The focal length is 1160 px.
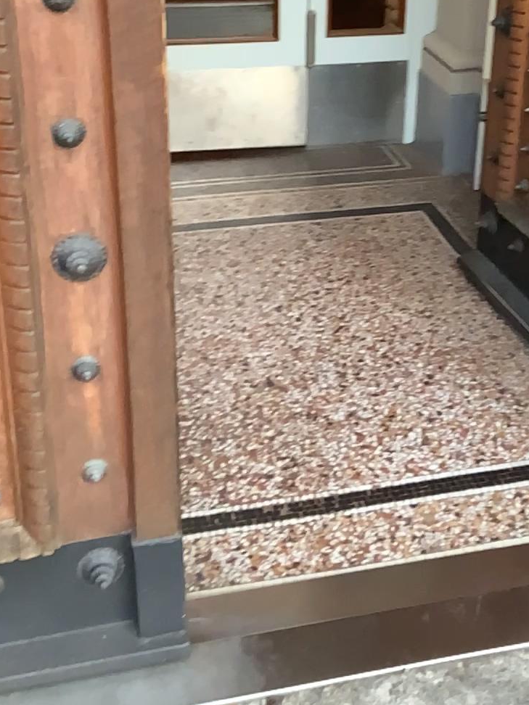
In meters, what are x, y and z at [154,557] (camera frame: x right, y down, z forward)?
(-0.18, 0.34, 2.02)

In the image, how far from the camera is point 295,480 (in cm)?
253

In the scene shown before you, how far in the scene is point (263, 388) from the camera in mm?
2836

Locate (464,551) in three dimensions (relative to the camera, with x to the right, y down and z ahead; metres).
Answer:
(0.40, 0.39, 2.32)

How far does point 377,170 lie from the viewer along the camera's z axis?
3982 mm

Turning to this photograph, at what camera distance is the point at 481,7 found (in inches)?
151

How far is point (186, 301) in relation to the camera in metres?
3.21

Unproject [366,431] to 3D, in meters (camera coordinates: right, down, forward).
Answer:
(0.24, 0.18, 2.68)

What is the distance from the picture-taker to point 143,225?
66.4 inches

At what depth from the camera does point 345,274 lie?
3.35 meters

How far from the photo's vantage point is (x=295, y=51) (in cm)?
392

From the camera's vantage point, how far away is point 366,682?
2.03 metres
